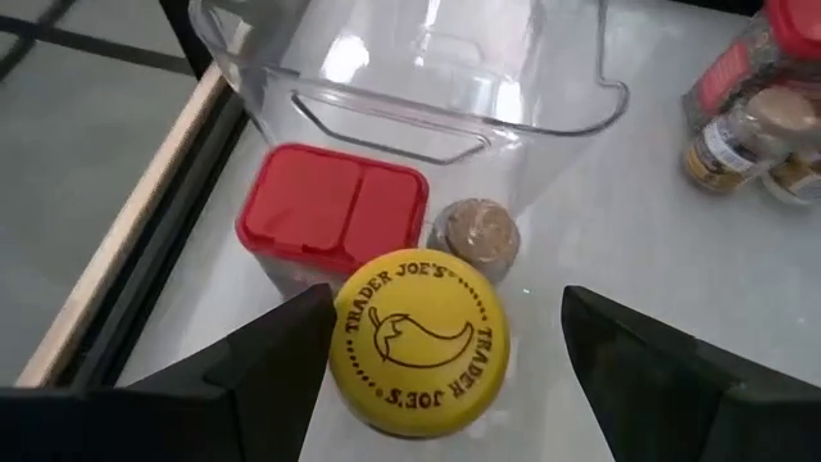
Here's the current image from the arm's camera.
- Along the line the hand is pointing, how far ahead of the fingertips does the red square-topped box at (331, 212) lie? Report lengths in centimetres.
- 4.5 centimetres.
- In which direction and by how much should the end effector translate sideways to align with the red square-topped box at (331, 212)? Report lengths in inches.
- Left by 1.5 inches.
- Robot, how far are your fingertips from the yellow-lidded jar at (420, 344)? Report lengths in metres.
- 0.013 metres.
